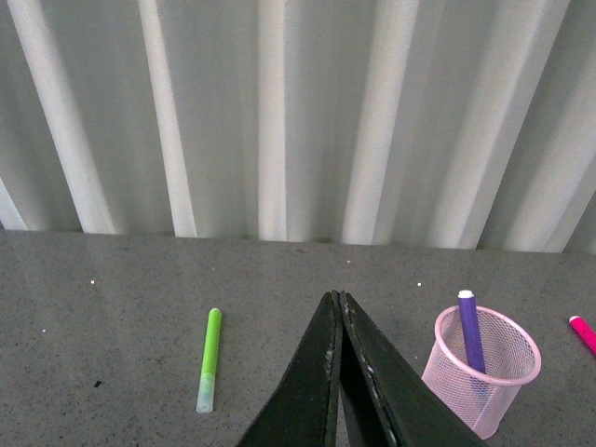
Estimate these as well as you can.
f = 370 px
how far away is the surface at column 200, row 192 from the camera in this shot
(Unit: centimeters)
Roughly 59 cm
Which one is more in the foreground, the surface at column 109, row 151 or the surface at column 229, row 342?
The surface at column 229, row 342
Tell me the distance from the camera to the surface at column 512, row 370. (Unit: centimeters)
Roughly 36 cm
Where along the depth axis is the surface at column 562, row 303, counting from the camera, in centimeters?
Roughly 54 cm
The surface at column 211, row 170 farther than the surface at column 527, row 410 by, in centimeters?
Roughly 20 cm
